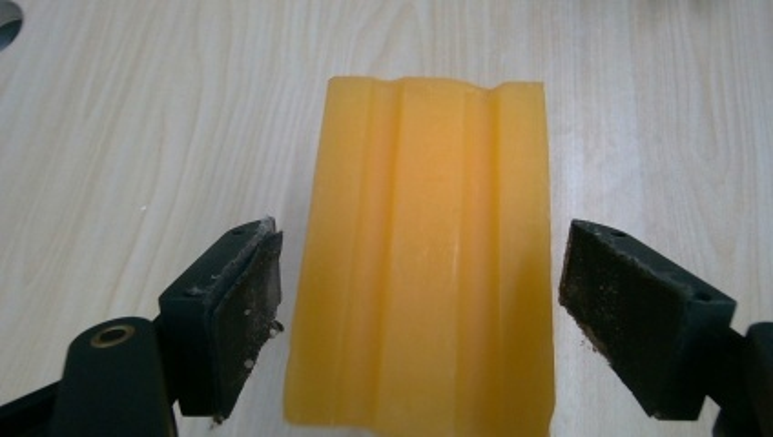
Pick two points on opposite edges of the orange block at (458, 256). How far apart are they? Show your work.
Physical size ≈ 6.9 cm
Edge pixels: (305, 256), (549, 256)
Apparent size = 549 − 305 = 244 px
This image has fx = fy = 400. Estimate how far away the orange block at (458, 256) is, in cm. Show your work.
Distance from the camera = focal length × physical size ÷ apparent size = 400 × 6.9 ÷ 244 = 11.3 cm
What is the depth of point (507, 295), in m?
0.106
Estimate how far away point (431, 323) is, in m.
0.105
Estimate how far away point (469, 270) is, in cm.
10.9
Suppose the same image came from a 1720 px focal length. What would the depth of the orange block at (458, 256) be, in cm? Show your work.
Distance from the camera = focal length × physical size ÷ apparent size = 1720 × 6.9 ÷ 244 = 48.6 cm
